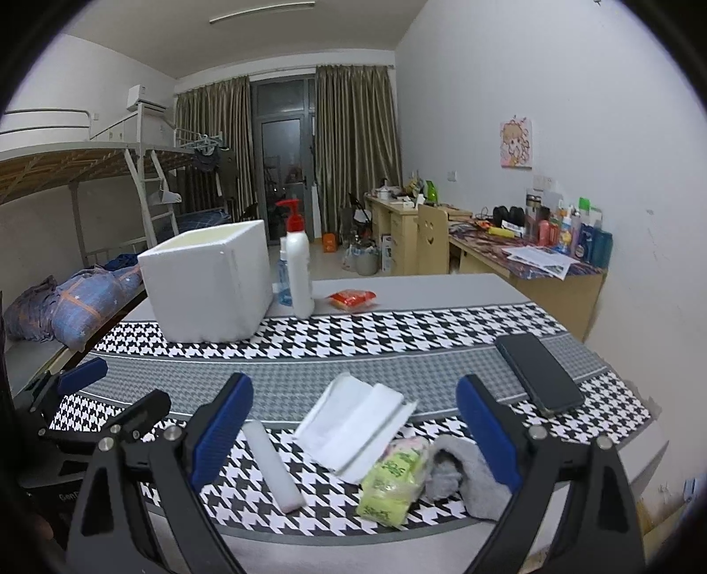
how far is the tissue at column 354, row 420 from the spot at pixel column 413, row 381 in real life
Answer in m. Straight-line distance, the spot at pixel column 413, row 381 to the tissue at column 354, row 420: 0.10 m.
how far is the spot at pixel column 180, row 125 from the spot at pixel column 474, row 113 in real life
Answer in m. Straight-line distance, the spot at pixel column 474, row 113 to the spot at pixel column 180, row 125: 3.97 m.
how far is the spot at pixel column 477, row 425 from the spot at pixel column 362, row 518 in real life
Answer in m. Straight-line distance, the spot at pixel column 362, row 518 to the spot at pixel column 477, row 425: 0.15 m.
